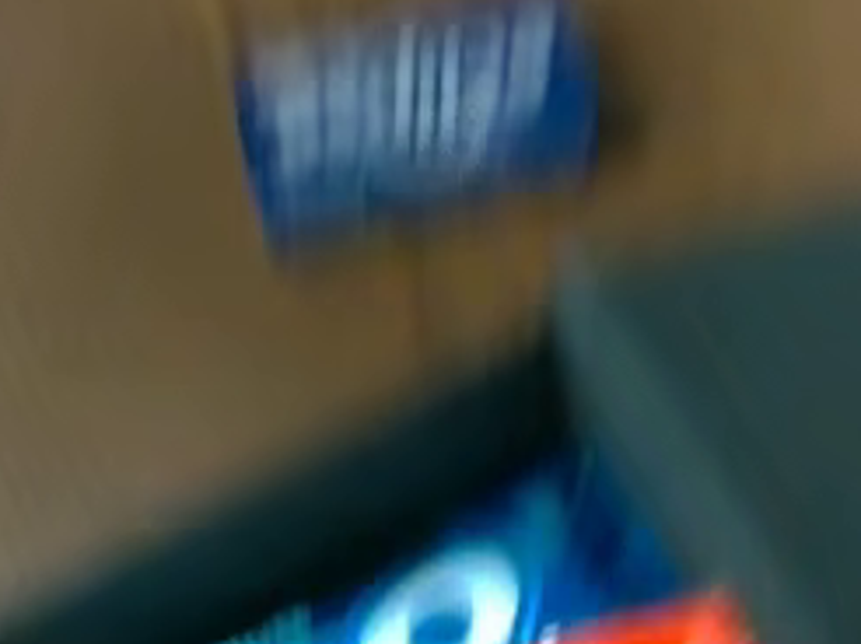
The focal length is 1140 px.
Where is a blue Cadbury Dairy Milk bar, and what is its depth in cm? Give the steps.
Position in the image: (414, 106)
Edges: (246, 151), (589, 66)
Size in pixels = sqrt((589 - 246)^2 + (151 - 66)^2) = 353 px
Actual size: about 7.6 cm
Depth = focal length * actual size / size in pixels = 1140 * 7.6 / 353 = 24.5 cm
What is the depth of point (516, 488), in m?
0.208
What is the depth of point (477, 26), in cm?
24.6
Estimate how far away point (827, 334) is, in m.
0.177
